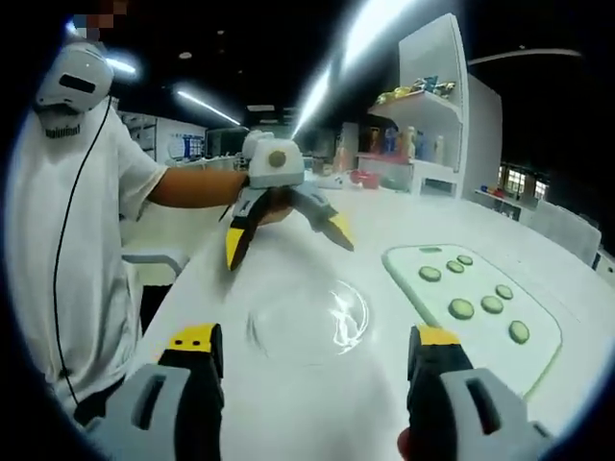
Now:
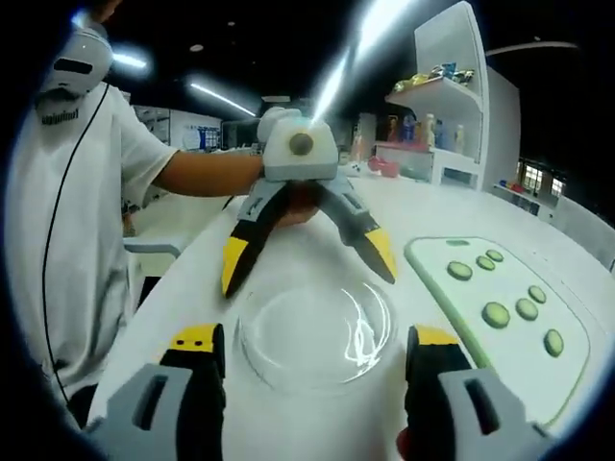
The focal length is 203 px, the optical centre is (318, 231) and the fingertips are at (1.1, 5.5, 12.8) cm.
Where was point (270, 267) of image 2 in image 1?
[258, 266]
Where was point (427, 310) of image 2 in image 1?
[401, 306]
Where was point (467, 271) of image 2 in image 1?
[436, 274]
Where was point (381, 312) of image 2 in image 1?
[362, 306]
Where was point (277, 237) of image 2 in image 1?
[261, 237]
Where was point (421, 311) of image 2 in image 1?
[395, 307]
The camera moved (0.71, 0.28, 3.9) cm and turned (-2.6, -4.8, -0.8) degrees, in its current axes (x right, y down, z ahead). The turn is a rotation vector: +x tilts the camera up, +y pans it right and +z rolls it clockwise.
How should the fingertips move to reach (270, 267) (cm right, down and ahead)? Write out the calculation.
Same point in image 1: (258, 266)
Lens distortion: too large to triangulate
Depth by eye ~ 20.0 cm
Right of the camera ~ -4.9 cm
Down from the camera ~ 3.7 cm
Offset = (right, down, depth) - fingertips = (-4.9, 3.7, 20.0) - (1.1, 5.5, 12.8) = (-6.0, -1.8, 7.2) cm
Between the fingers? no
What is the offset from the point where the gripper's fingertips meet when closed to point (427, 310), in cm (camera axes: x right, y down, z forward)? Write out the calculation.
Same point in image 1: (401, 306)
Lens distortion: too large to triangulate
Depth by eye ~ 14.5 cm
Right of the camera ~ 9.2 cm
Down from the camera ~ 6.8 cm
Offset = (right, down, depth) - fingertips = (9.2, 6.8, 14.5) - (1.1, 5.5, 12.8) = (8.1, 1.3, 1.7) cm
Between the fingers? no
